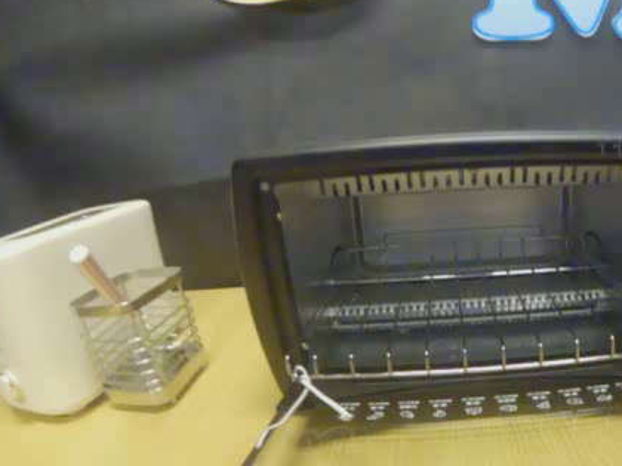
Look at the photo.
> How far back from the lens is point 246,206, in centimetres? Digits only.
31.2
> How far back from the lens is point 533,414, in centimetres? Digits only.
28.2
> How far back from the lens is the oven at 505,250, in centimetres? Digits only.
53.2
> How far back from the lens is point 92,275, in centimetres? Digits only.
32.8
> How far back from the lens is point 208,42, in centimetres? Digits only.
66.5
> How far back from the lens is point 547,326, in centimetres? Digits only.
36.5
